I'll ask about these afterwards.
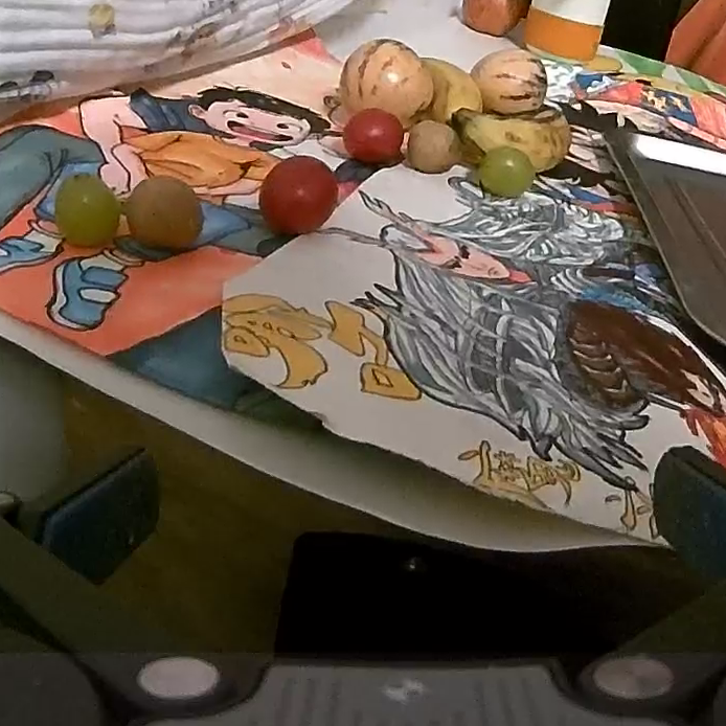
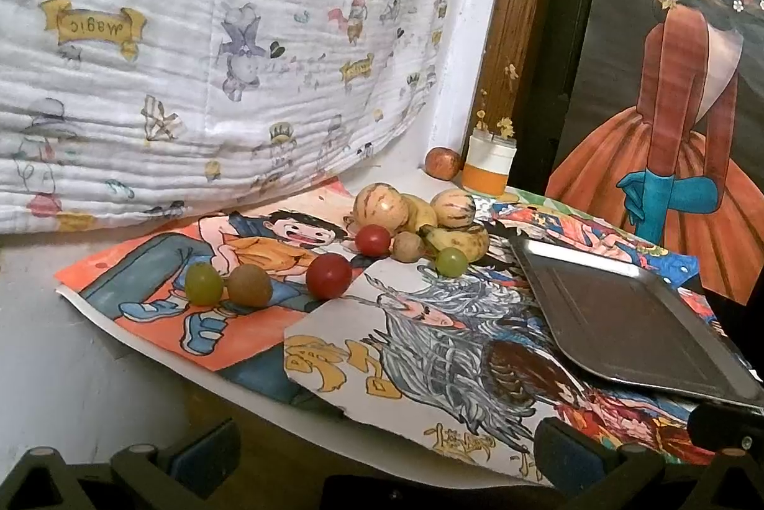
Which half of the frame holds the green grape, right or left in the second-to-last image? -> Left.
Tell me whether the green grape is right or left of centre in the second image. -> Left.
